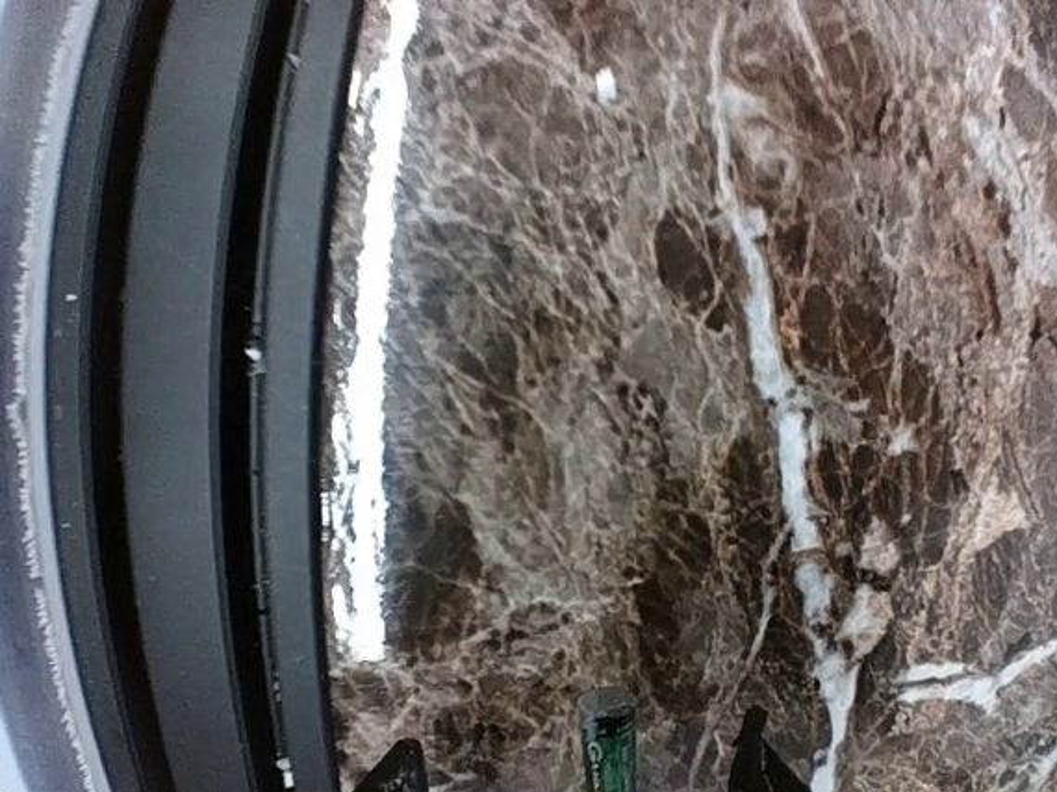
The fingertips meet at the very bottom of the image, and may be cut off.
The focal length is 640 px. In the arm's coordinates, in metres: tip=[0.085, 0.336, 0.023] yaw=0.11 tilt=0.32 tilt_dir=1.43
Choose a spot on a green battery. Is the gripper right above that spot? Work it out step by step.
Green battery: at (607, 709)
Where the gripper would land: (573, 735)
Offset right in the picture ≈ 0.007 m
Offset up in the picture ≈ 0.004 m
Picture right, in the arm's axes = (cos(yaw), sin(yaw)) = (cos(0.11), sin(0.11)) = (0.994, 0.110)
Picture up, in the arm's axes = (-sin(yaw), cos(yaw)) = (-0.110, 0.994)
Move = offset right × picture right + offset up × picture up = 0.007 × (0.994, 0.110) + 0.004 × (-0.110, 0.994) = (0.007, 0.005) m
Target = tip + move = (0.085, 0.336) + (0.007, 0.005) = (0.092, 0.341) m
Length of the move = √(0.007² + 0.005²) = 0.009 m
Lined up (within 0.02 m)? 0.009 < 0.02, so yes
